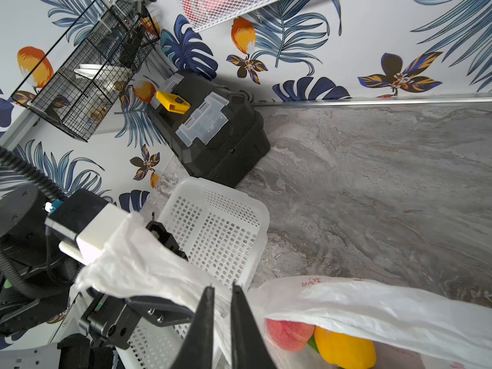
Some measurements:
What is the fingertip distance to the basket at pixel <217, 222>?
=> 44.3 cm
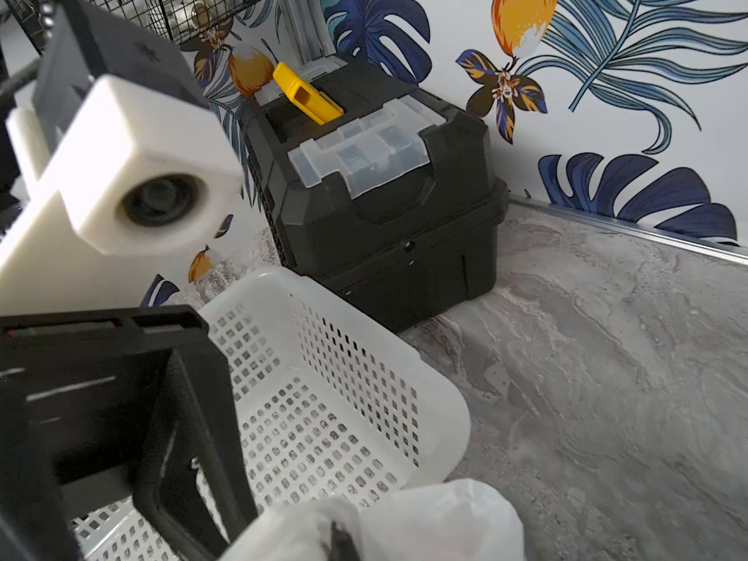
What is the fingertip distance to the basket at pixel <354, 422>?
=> 29.8 cm
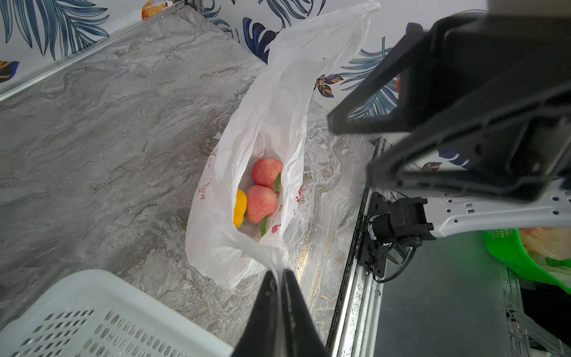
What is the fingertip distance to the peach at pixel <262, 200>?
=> 26.8 cm
